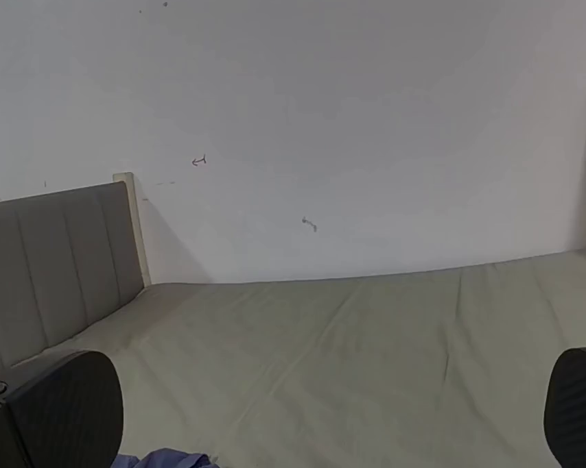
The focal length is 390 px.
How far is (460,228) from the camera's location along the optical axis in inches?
42.17

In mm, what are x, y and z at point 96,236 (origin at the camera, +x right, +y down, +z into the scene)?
(-569, 26, 1051)

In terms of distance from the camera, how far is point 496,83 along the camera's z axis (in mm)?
953

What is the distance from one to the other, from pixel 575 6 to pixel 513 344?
1028mm

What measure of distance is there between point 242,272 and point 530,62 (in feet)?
3.619

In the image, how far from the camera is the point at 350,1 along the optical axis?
0.983 meters

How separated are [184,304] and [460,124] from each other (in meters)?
0.934

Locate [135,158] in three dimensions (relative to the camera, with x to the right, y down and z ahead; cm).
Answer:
(-53.8, -23.8, 124.0)

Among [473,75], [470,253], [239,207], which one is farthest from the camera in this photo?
[239,207]

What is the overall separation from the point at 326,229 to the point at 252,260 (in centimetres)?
25.5

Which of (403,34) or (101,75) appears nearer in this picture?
(403,34)

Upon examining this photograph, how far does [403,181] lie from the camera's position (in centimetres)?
107.6

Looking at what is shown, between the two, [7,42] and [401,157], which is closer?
[401,157]

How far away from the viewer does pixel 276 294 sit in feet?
3.529

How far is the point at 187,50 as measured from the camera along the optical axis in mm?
1120

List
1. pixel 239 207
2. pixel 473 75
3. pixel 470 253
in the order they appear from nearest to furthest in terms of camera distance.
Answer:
1. pixel 473 75
2. pixel 470 253
3. pixel 239 207

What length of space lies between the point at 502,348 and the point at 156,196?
108.9 centimetres

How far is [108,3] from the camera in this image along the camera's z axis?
114.2cm

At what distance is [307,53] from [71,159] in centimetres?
94.9

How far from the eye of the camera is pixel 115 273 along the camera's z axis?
1.121 m

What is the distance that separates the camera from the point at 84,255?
0.990m

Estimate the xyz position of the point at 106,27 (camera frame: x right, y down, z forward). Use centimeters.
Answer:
(-69.6, -70.2, 116.4)
